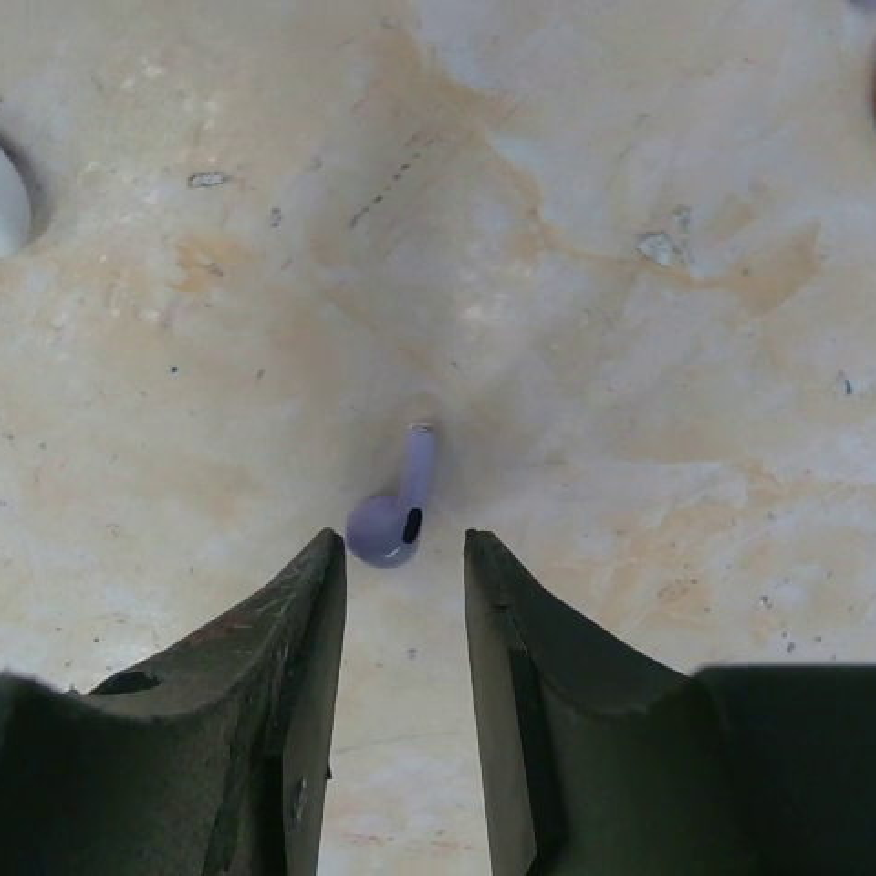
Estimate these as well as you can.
lateral offset of the purple earbud at <384, 524> from the gripper fingers? (Unit: inches) 0.2 left
